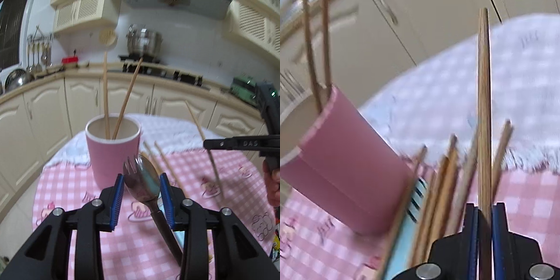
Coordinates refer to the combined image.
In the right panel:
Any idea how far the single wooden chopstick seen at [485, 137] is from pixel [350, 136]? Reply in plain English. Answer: Straight-line distance, the single wooden chopstick seen at [485, 137] to pixel [350, 136]: 11.1 cm.
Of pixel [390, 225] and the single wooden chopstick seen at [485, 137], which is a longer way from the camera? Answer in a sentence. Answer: Between pixel [390, 225] and the single wooden chopstick seen at [485, 137], the object deeper in the scene is pixel [390, 225].
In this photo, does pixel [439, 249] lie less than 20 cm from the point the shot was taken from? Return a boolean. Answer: true
